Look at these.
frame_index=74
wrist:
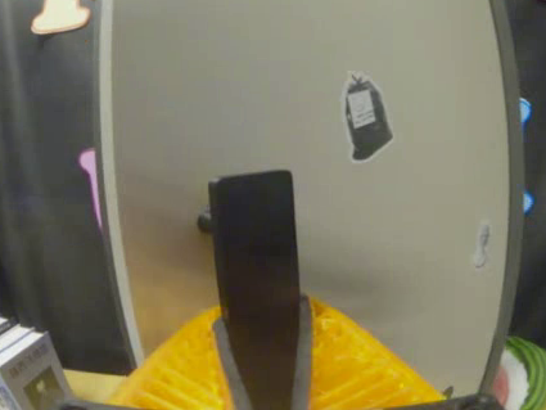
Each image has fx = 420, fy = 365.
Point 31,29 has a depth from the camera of 78.0 cm.
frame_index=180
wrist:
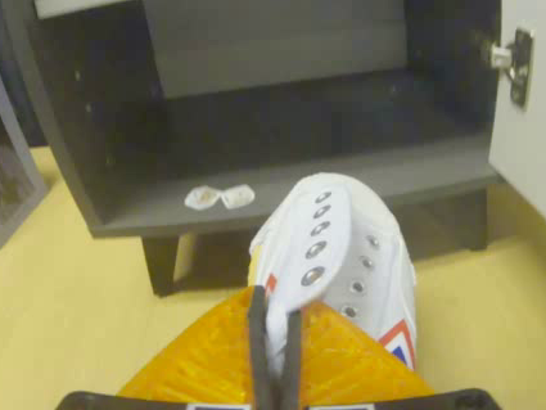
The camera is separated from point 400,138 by 38.5 cm.
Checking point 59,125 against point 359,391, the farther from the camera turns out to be point 59,125.
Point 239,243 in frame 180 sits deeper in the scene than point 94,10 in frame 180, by 15.4 cm.
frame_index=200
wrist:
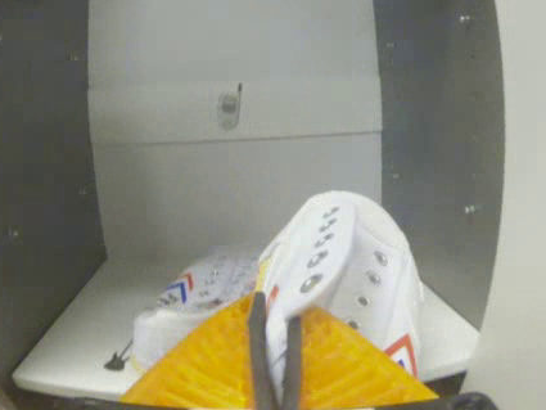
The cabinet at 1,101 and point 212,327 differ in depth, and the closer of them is point 212,327.
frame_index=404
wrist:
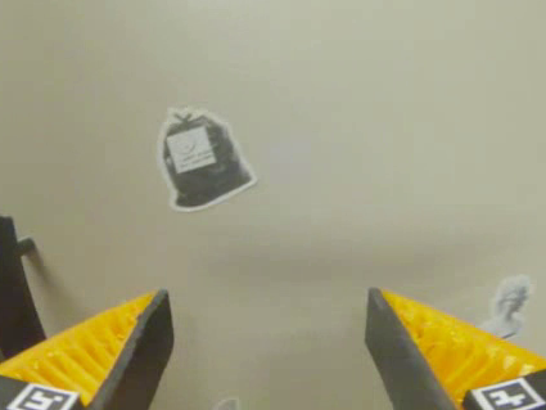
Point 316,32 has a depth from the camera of 14.5 cm.
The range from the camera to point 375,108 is 15.0 cm.
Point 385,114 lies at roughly 15.0 cm from the camera.
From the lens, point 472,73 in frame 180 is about 34.9 cm away.
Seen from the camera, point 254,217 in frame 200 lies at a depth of 48.7 cm.
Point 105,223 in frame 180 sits 33.0 cm from the camera.
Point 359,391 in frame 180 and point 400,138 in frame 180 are 33.3 cm apart.
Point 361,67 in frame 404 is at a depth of 14.7 cm.
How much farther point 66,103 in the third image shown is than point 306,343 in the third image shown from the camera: 24.8 cm.
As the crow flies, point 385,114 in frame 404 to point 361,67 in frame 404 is 2.3 cm.
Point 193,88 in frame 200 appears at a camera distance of 44.0 cm.
